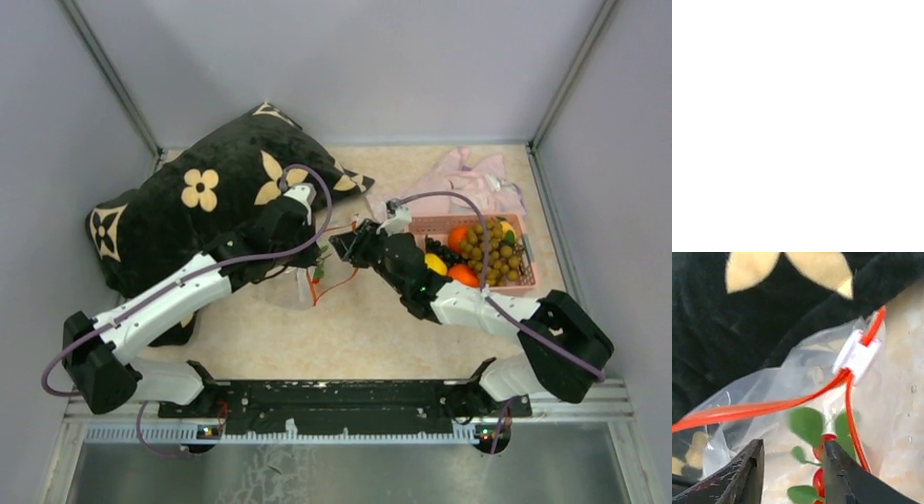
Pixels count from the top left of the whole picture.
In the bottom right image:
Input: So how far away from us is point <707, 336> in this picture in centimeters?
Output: In camera coordinates, point <707, 336> has a depth of 36.9 cm.
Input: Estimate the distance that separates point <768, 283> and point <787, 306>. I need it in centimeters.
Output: Point <787, 306> lies at a distance from point <768, 283> of about 3.0 cm.
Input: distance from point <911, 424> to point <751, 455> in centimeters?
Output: Going straight from point <911, 424> to point <751, 455> covers 21.1 cm.
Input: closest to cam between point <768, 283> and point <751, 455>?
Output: Of point <768, 283> and point <751, 455>, nearest the camera position is point <751, 455>.
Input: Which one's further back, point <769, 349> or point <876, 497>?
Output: Comparing how far point <769, 349> and point <876, 497> are from the camera, the farther is point <769, 349>.
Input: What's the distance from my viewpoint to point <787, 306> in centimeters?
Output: Measured from the camera, point <787, 306> is 34.4 cm away.
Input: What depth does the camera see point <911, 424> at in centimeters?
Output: Point <911, 424> is at a depth of 30.0 cm.
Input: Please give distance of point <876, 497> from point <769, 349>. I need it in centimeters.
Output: A string stretched from point <876, 497> to point <769, 349> would measure 30.3 cm.
